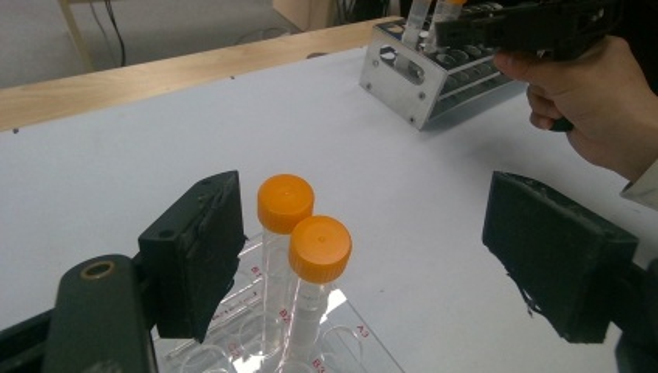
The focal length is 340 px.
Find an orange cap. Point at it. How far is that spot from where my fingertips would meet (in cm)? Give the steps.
Where the fingertips would meet: at (359, 205), depth ≈ 11.2 cm
Orange cap: at (320, 240), depth ≈ 11.1 cm
Ahead = object depth - fingertip depth = 11.1 - 11.2 = -0.1 cm
Right of the fingertips ≈ -1.3 cm
Down from the fingertips ≈ 1.1 cm
Distance = √(ahead² + right² + down²) = √((-0.1)² + (-1.3)² + 1.1²) = 1.7 cm
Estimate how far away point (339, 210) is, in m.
0.28
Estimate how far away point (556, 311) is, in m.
0.08
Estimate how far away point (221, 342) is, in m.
0.19
